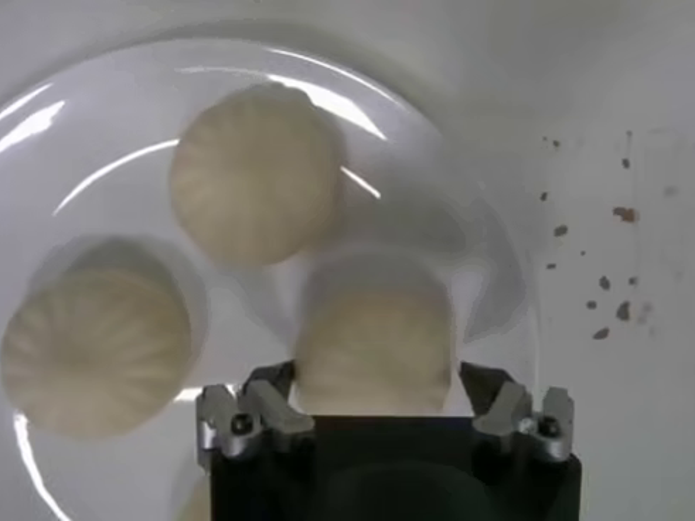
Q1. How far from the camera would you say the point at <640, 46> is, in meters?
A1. 0.26 m

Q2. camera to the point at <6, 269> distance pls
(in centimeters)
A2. 23 cm

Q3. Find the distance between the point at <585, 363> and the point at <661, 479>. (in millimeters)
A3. 84 mm

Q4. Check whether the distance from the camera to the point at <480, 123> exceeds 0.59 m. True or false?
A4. False

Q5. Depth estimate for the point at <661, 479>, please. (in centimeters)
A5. 26 cm

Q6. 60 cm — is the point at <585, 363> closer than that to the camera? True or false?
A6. True

